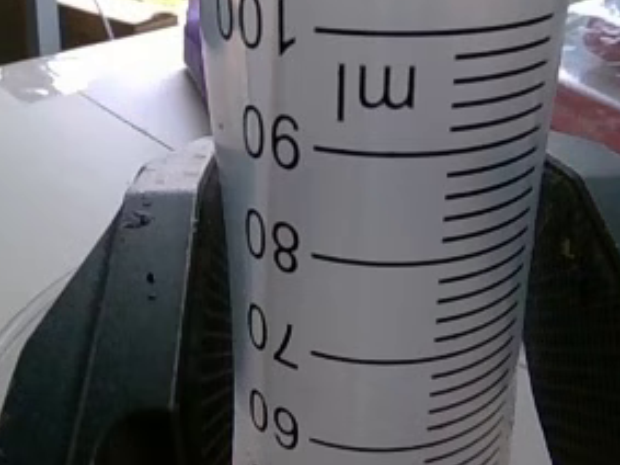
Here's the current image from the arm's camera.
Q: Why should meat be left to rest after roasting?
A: Resting helps the meat keep its juices when it is cut.
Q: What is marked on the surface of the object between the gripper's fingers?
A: Black numbers and graduation lines
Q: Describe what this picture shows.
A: A translucent plastic cylinder with upside-down measuring marks, which looks like a large syringe, is held between two dark gripper fingers above a light surface.
Q: Depth estimate for the syringe at 395,154, please.
A: about 7.0 cm
Q: Compute the depth of the spot at 594,202 in camera coordinates.
A: about 7.6 cm
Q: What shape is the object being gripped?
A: A long cylinder
